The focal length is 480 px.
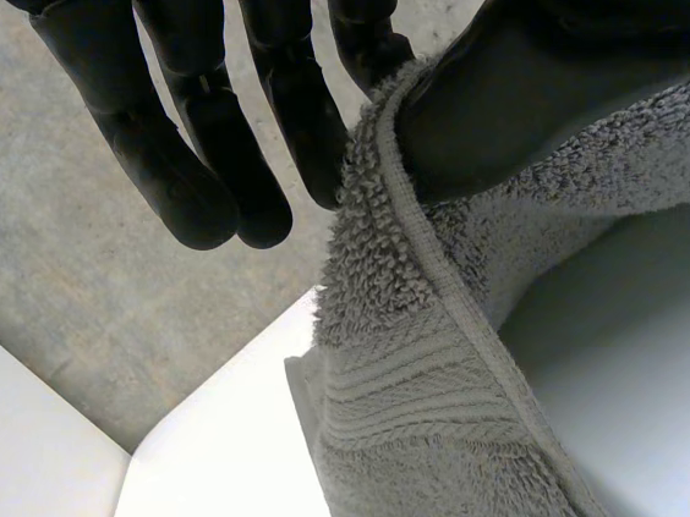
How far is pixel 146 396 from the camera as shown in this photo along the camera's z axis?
0.62 m

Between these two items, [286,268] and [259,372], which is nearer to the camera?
[259,372]

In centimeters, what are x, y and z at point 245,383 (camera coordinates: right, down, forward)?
(-11.2, 14.0, 53.9)

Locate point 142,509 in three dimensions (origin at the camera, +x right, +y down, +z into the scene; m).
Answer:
(-0.199, 0.247, 0.467)

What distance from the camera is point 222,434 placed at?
1.572ft

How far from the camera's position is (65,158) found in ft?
1.80

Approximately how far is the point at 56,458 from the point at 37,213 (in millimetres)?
276

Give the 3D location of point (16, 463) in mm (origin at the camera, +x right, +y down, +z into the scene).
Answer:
(-314, 197, 451)

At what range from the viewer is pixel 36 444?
0.49 meters

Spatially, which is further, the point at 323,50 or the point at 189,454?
the point at 323,50

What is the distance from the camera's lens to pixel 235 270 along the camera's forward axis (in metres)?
0.62

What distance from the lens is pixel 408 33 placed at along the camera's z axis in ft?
2.06

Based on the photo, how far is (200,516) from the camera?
390 mm

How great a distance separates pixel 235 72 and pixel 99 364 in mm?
404

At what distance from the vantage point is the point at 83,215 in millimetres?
566

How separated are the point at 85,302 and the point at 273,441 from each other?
332mm

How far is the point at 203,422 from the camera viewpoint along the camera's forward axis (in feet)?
1.75

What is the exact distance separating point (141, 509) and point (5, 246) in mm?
337

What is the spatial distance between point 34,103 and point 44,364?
31.3cm

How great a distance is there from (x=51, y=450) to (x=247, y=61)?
1.611 ft

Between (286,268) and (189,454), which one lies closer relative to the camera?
(189,454)
